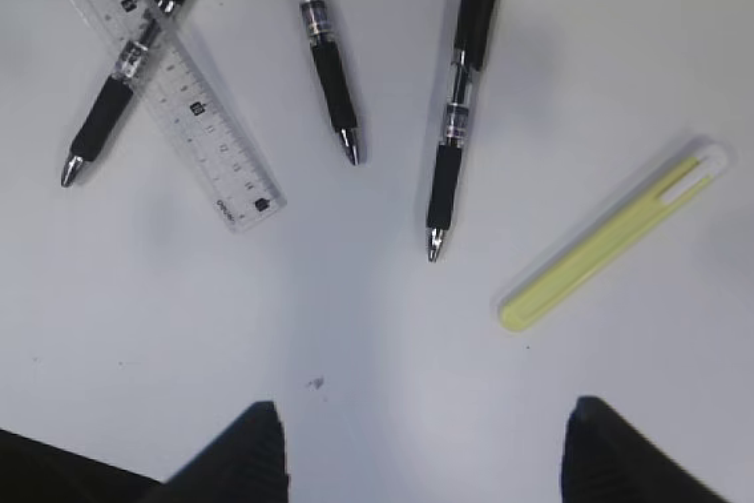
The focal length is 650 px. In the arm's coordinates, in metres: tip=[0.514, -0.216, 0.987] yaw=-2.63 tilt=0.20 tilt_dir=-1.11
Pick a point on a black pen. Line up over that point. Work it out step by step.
Black pen: pixel (468, 65)
Going straight down, the gripper lands at: (409, 243)
Error right in the image ≈ 0.027 m
Error up in the image ≈ 0.080 m
Image right, in the arm's axes = (cos(yaw), sin(yaw)) = (cos(-2.63), sin(-2.63)) = (-0.872, -0.490)
Image up, in the arm's axes = (-sin(yaw), cos(yaw)) = (0.490, -0.872)
Move = error right * image right + error up * image up = 0.027 * (-0.872, -0.490) + 0.080 * (0.490, -0.872) = (0.016, -0.083) m
Target = tip + move = (0.514, -0.216) + (0.016, -0.083) = (0.530, -0.299) m
Distance to move = sqrt(0.016^2 + (-0.083)^2) = 0.085 m
Lined up to begin with (within 0.02 m)? 0.085 >= 0.02, so no
